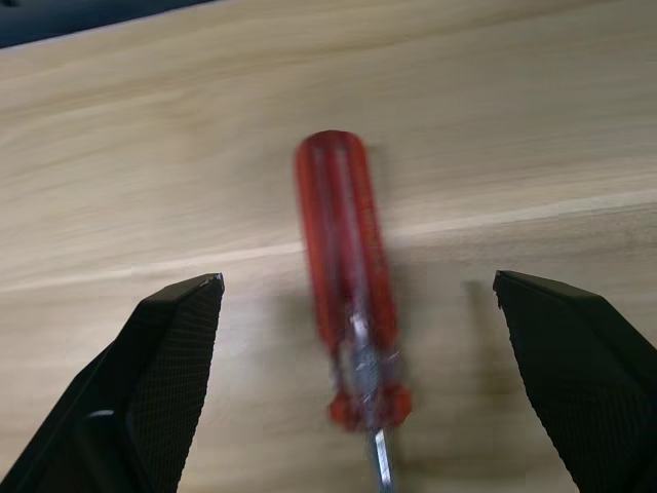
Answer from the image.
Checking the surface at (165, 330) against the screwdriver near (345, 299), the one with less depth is the surface at (165, 330).
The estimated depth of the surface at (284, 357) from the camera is 13.6 centimeters.
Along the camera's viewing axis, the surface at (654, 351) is 6.3 centimeters out.
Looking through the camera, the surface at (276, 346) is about 13.8 centimeters away.
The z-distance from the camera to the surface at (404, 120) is 14.4 centimeters.
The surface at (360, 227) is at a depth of 12.6 centimeters.
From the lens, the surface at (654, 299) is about 12.0 centimeters away.
